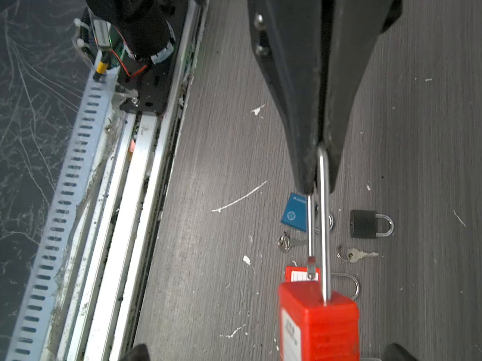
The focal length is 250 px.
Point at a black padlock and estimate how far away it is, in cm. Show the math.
Position in the image: (363, 219)
Endpoints: (371, 211), (371, 238)
Apparent size = 238 - 211 = 27 px
Actual size: about 3.1 cm
Depth = focal length * actual size / apparent size = 250 * 3.1 / 27 = 28.7 cm
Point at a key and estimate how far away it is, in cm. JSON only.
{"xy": [355, 254], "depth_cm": 30.7}
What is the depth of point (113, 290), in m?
0.302
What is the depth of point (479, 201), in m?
0.320
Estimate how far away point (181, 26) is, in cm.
36.7
